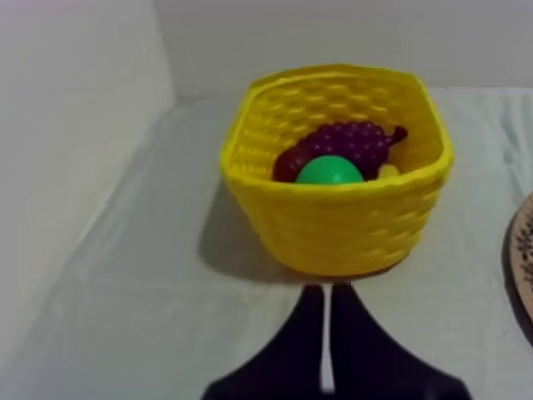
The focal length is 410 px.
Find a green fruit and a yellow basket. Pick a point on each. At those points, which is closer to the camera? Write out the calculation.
Green fruit: at (328, 170), depth ≈ 39.8 cm
Yellow basket: at (332, 229), depth ≈ 32.1 cm
Depths: 32.1 < 39.8
Answer: yellow basket
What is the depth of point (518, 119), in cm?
55.4
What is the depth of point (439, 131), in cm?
33.7
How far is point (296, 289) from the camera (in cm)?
36.9
